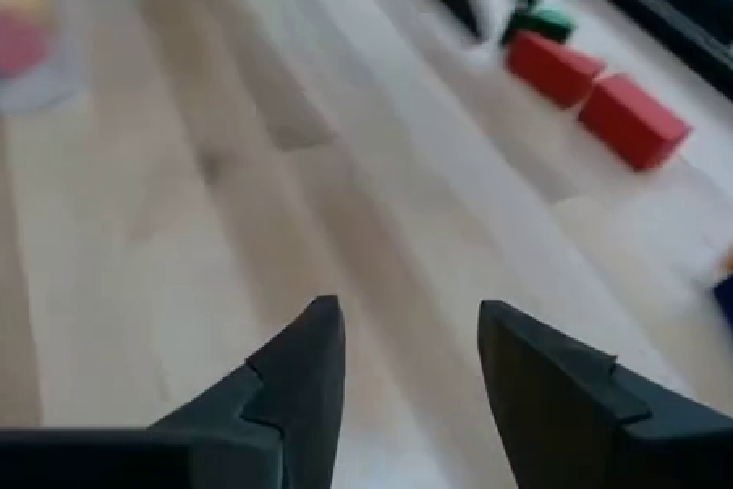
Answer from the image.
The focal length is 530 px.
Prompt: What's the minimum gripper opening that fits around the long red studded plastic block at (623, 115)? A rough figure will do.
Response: 4 cm

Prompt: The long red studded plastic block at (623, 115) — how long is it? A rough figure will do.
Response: 6 cm

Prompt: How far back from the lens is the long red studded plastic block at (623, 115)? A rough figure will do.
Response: 34 cm

